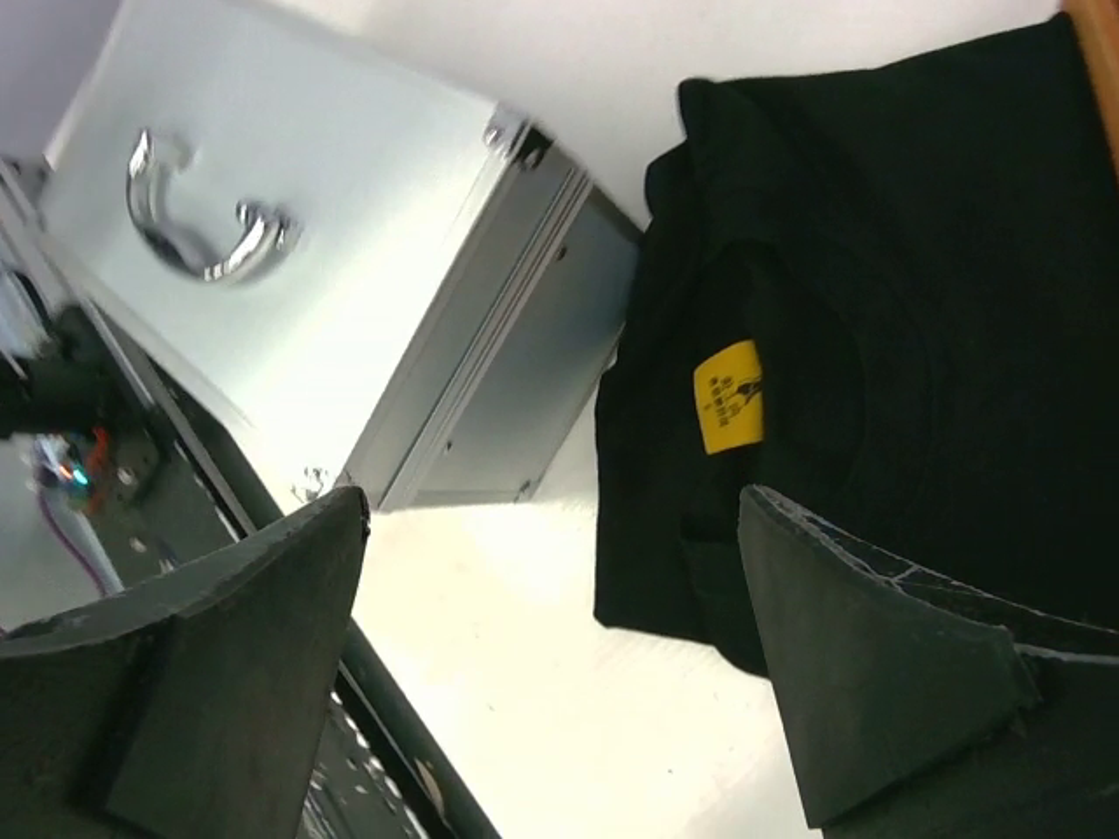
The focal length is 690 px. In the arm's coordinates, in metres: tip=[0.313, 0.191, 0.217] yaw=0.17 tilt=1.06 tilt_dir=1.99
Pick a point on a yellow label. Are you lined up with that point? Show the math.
Yellow label: at (728, 380)
Where the gripper would land if lowered vertically: (711, 499)
Offset right in the image ≈ 0.011 m
Offset up in the image ≈ 0.052 m
Image right, in the arm's axes = (cos(yaw), sin(yaw)) = (cos(0.17), sin(0.17)) = (0.986, 0.169)
Image up, in the arm's axes = (-sin(yaw), cos(yaw)) = (-0.169, 0.986)
Move = offset right × image right + offset up × image up = 0.011 × (0.986, 0.169) + 0.052 × (-0.169, 0.986) = (0.002, 0.053) m
New position = tip + move = (0.313, 0.191) + (0.002, 0.053) = (0.315, 0.244) m
Distance to move = √(0.002² + 0.053²) = 0.053 m
Lined up (within 0.02 m)? 0.053 ≥ 0.02, so no
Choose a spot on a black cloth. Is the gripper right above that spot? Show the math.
Black cloth: at (903, 226)
Where the gripper would land if lowered vertically: (711, 499)
Offset right in the image ≈ 0.086 m
Offset up in the image ≈ 0.115 m
Image right, in the arm's axes = (cos(yaw), sin(yaw)) = (cos(0.17), sin(0.17)) = (0.986, 0.169)
Image up, in the arm's axes = (-sin(yaw), cos(yaw)) = (-0.169, 0.986)
Move = offset right × image right + offset up × image up = 0.086 × (0.986, 0.169) + 0.115 × (-0.169, 0.986) = (0.065, 0.128) m
New position = tip + move = (0.313, 0.191) + (0.065, 0.128) = (0.378, 0.319) m
Distance to move = √(0.065² + 0.128²) = 0.144 m
Lined up (within 0.02 m)? 0.144 ≥ 0.02, so no
